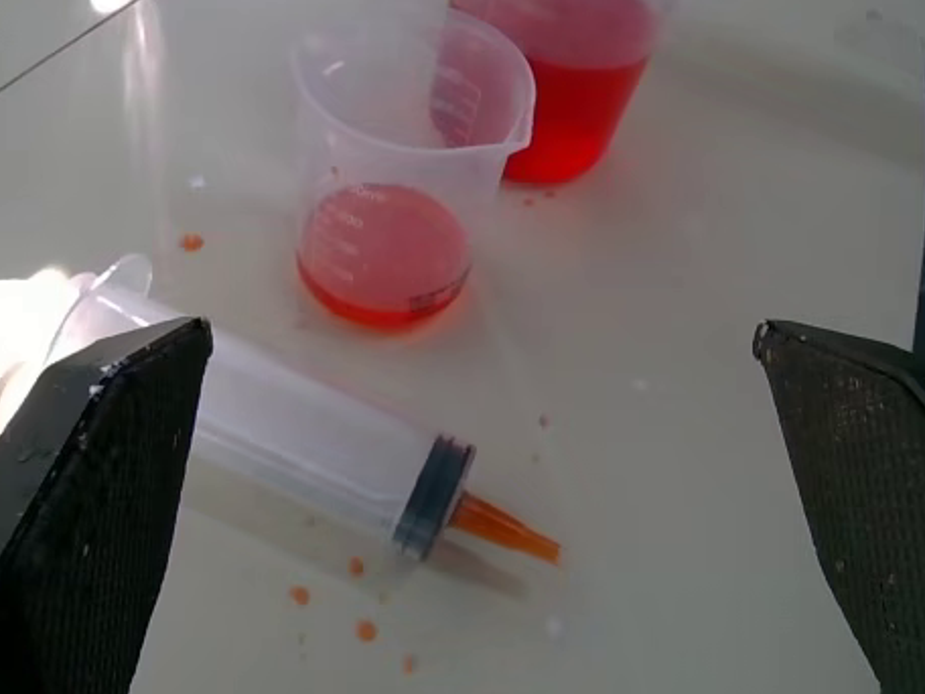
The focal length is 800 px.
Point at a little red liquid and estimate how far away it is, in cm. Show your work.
Location: (382, 250)
Edge pixels: (304, 228), (464, 281)
Span in the image = sqrt((464 - 304)**2 + (281 - 228)**2) = 169 px
Real span ~ 6.0 cm
Distance = focal length * real span / span in the image = 800 * 6.0 / 169 = 28.4 cm
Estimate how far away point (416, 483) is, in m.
0.219
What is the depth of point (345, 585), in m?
0.228
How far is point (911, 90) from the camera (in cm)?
44.8
